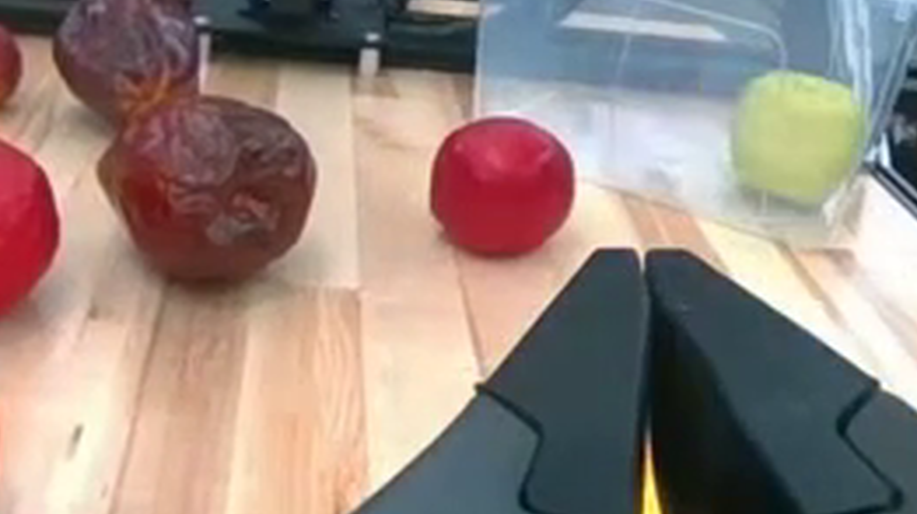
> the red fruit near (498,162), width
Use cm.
6.5
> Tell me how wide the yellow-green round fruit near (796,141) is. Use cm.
6.3
